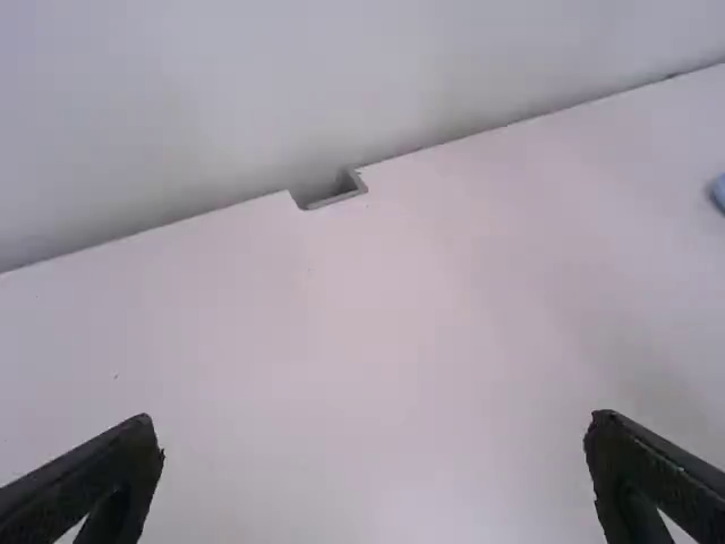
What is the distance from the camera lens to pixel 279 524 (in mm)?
241

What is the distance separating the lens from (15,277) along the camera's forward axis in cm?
30.7

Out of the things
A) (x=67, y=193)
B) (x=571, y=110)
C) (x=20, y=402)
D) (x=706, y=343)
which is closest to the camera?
(x=20, y=402)

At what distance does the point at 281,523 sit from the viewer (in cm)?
24.2

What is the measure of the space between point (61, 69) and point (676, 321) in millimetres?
470

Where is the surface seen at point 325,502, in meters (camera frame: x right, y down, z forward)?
(-0.027, 0.129, 0.250)

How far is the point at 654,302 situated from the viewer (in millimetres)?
366

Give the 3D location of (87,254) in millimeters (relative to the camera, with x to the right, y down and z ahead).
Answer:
(-211, -16, 325)

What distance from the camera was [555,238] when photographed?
39.5 centimetres

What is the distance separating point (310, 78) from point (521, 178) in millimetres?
225

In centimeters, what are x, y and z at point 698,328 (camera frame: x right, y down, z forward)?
(26.6, 4.2, 35.7)

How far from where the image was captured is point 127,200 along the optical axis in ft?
1.11

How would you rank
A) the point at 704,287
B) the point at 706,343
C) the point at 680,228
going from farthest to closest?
the point at 680,228 → the point at 704,287 → the point at 706,343

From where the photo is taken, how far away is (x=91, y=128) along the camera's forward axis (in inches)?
11.33

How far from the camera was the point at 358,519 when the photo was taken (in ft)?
0.81

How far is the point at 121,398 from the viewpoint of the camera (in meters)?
0.27

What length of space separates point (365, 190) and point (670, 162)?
35.0 centimetres

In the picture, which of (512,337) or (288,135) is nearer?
(512,337)

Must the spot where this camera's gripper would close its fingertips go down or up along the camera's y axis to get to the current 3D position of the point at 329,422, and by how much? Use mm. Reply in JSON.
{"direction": "down", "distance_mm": 57}

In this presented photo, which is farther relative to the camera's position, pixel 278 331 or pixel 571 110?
pixel 571 110

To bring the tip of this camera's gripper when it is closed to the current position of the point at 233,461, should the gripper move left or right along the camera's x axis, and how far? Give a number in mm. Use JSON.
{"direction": "left", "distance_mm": 81}

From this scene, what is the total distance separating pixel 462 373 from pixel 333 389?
9.0 centimetres

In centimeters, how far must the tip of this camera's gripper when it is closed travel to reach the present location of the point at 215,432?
20.3

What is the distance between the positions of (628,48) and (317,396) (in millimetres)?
544

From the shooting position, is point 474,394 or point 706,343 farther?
point 706,343

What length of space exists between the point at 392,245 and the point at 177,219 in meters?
0.18

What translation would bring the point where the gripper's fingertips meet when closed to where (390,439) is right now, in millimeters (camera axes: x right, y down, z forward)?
(11, 67, 181)
